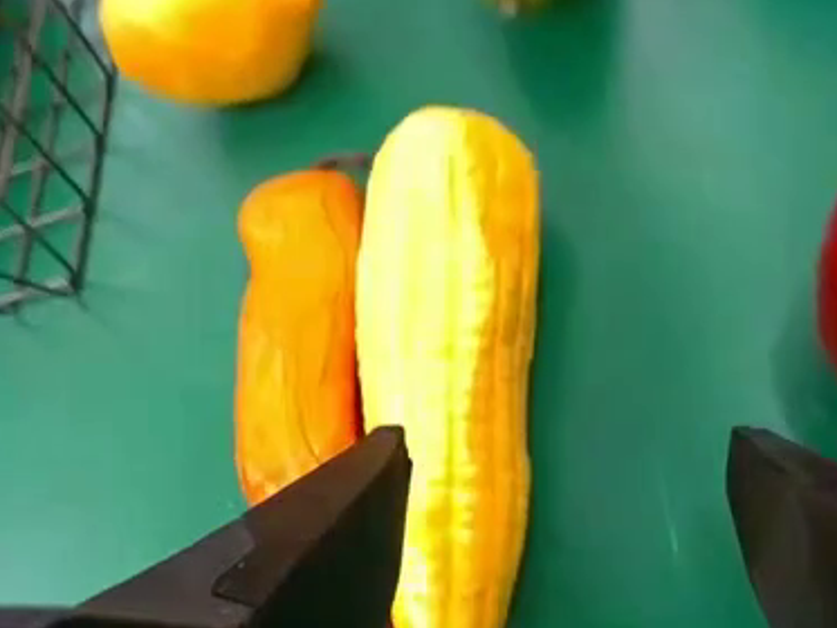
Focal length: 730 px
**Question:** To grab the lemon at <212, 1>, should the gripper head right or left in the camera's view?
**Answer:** left

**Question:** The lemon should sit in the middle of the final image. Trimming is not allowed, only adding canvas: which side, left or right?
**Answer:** left

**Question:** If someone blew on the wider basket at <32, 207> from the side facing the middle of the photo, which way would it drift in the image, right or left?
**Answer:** left

